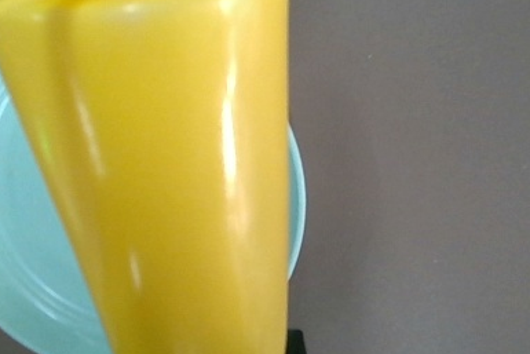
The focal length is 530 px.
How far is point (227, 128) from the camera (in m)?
0.072
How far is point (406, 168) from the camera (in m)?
0.273
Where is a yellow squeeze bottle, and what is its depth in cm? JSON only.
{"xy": [146, 80], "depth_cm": 6.6}
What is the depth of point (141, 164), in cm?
7.1
